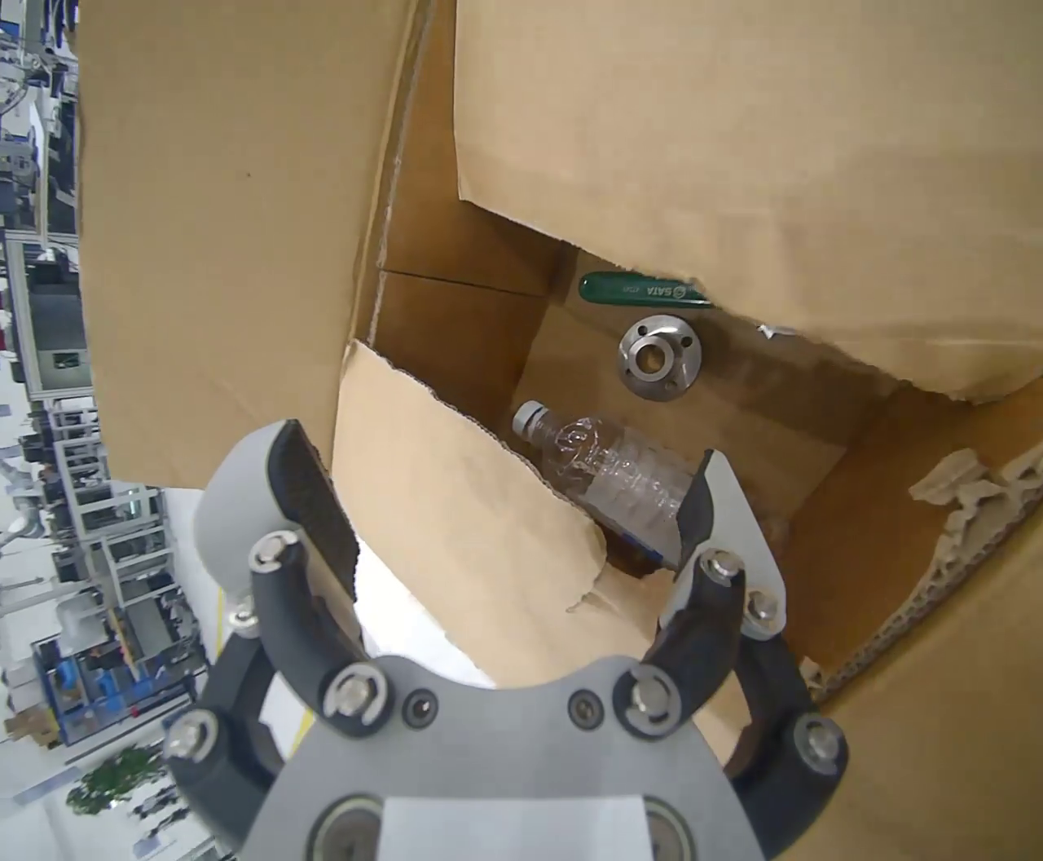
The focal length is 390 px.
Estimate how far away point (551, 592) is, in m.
0.153
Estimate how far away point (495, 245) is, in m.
0.233
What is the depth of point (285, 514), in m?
0.086
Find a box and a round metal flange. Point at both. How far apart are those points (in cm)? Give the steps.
Box: at (202, 246), depth ≈ 16.7 cm
Round metal flange: at (660, 356), depth ≈ 27.0 cm
Difference in the image plane ≈ 24.5 cm
Depth difference = 27.0 - 16.7 = 10.3 cm
Distance = √(difference in the image plane² + depth difference²) = √(24.5² + 10.3²) = 26.6 cm
